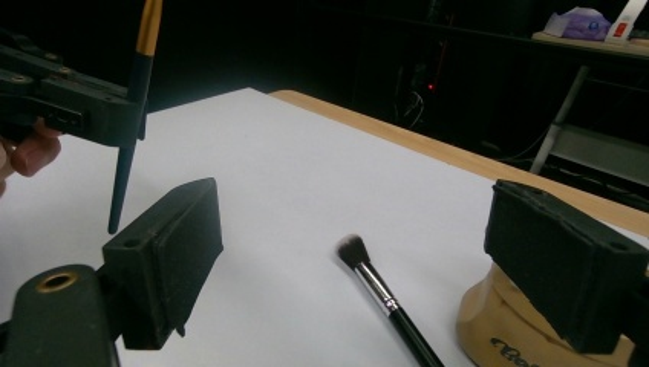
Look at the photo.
Operator: camera to pixel <101, 321> distance pls
No need to be exact. Write numbers in words.
Robot: Five centimetres
Operator: What's the camera's distance to the cup @ <490, 328>? No need to be exact. Write numbers in words.
Robot: Eighteen centimetres
Operator: depth of the brush @ <383, 294>
No need to be exact. Write numbers in words.
Robot: Twenty-three centimetres
Operator: I want to know how far pixel <432, 308> is from the camera. No need to be exact. Write numbers in words.
Robot: Twenty-four centimetres
Operator: What's the range from the camera to pixel <614, 165>? No need to be exact. Write numbers in words.
Robot: One hundred thirty-three centimetres
Operator: Distance of pixel <631, 142> from the lens? No need to be exact. Write numbers in words.
Robot: One hundred twenty-seven centimetres
Operator: Is pixel <459, 207> farther from the camera than pixel <308, 155>?
Robot: No
